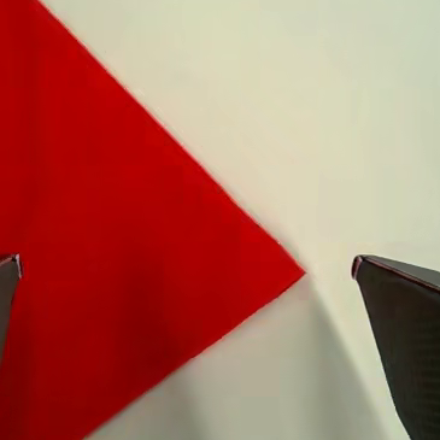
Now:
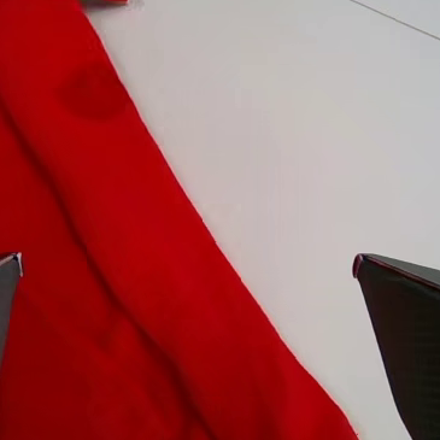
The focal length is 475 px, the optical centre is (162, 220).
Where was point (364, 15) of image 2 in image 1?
out of view
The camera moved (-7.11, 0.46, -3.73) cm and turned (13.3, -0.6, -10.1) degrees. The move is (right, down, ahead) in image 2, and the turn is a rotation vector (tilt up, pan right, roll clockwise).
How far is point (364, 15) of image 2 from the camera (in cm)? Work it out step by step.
Match in image 1: out of view, so can't triangulate
Depth ≈ 31.1 cm
